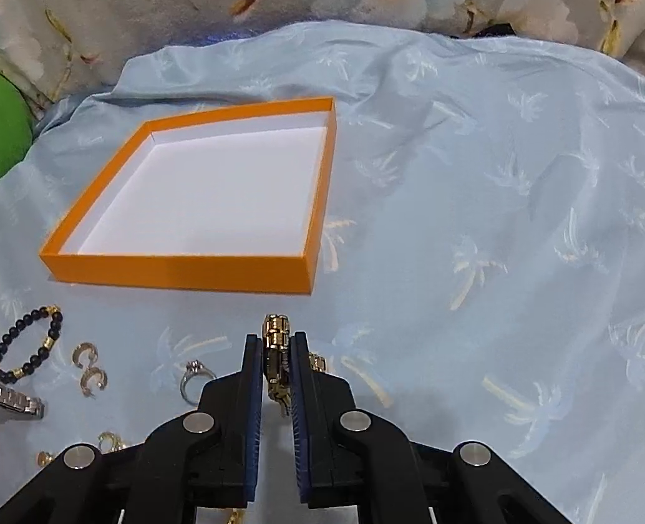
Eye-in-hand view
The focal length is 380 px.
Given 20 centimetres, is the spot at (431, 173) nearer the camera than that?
No
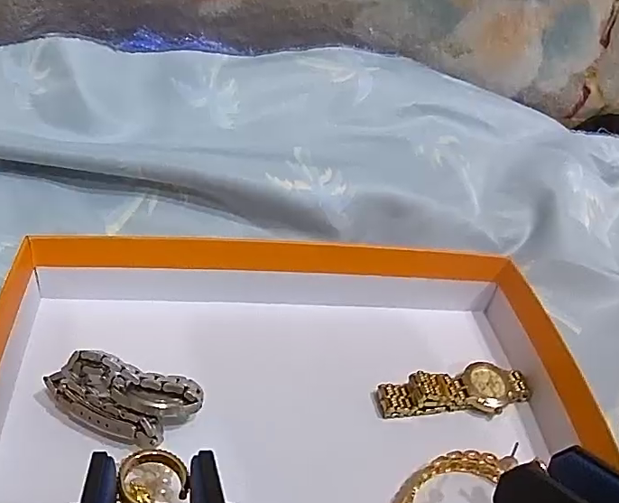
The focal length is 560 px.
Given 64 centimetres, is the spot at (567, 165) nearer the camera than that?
Yes
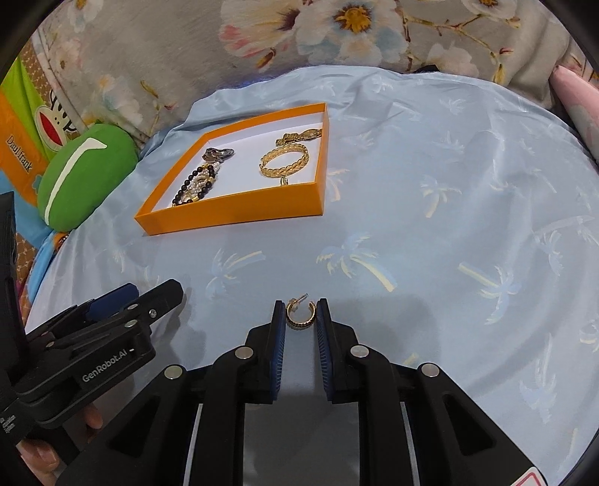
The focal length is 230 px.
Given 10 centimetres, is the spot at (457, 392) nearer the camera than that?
Yes
